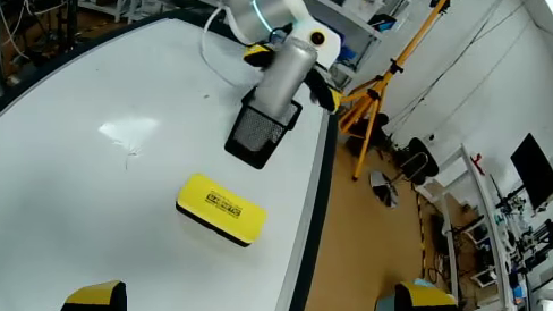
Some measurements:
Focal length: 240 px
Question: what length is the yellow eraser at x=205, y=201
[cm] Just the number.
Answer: 10.8

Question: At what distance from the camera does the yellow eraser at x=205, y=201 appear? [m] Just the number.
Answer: 0.283

